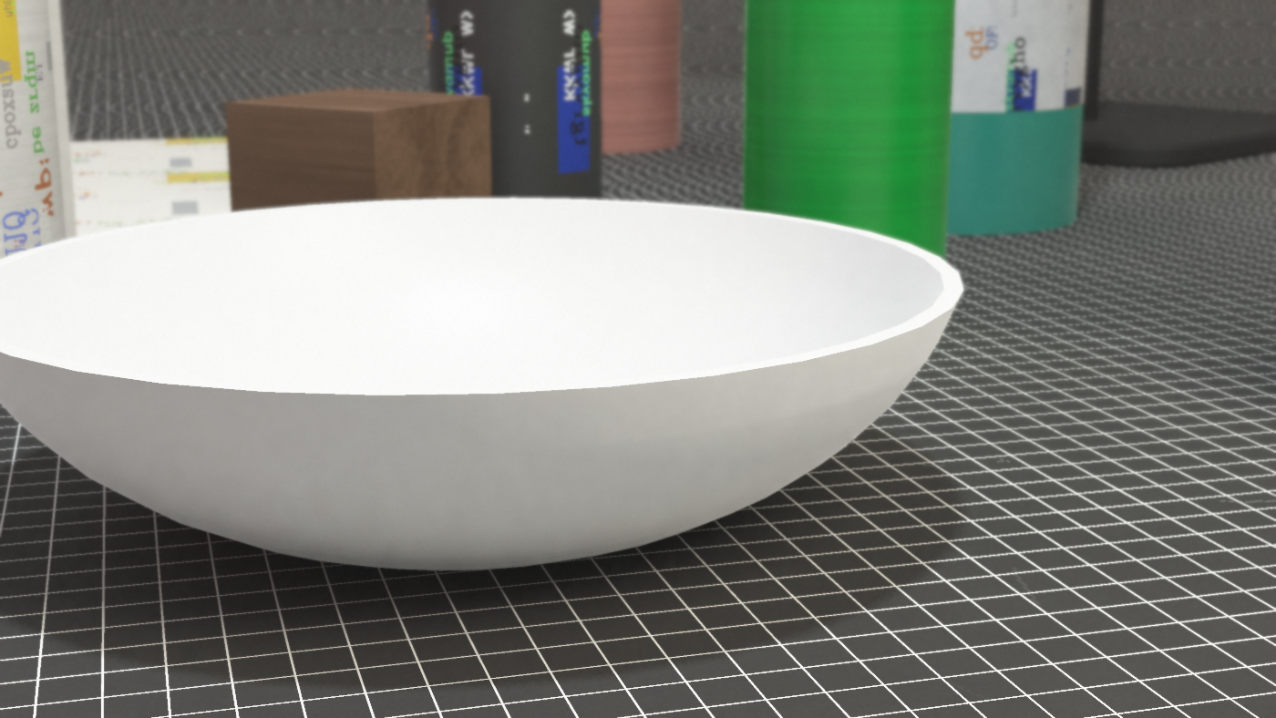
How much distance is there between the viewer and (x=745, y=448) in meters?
0.245

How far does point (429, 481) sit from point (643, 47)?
58.0 centimetres

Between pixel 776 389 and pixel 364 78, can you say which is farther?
pixel 364 78

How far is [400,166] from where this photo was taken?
471mm

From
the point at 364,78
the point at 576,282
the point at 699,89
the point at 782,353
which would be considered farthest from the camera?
the point at 364,78

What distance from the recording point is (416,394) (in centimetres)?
22.2

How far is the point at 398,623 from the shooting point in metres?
0.256

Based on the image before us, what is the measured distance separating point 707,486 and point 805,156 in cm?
19.4

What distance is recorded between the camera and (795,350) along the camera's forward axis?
33.9cm

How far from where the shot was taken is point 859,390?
25.4 centimetres

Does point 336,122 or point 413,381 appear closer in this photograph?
point 413,381

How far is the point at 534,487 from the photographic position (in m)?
0.235

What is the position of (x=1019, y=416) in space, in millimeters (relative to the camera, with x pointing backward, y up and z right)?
(-364, -12, 78)

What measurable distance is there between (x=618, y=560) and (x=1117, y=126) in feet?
1.939

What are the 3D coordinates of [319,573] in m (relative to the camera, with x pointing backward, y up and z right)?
(-0.276, -0.033, -0.049)

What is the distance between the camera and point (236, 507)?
24.4 cm

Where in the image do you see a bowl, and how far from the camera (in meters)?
(462, 331), 0.371 meters

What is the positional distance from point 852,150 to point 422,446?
8.77 inches
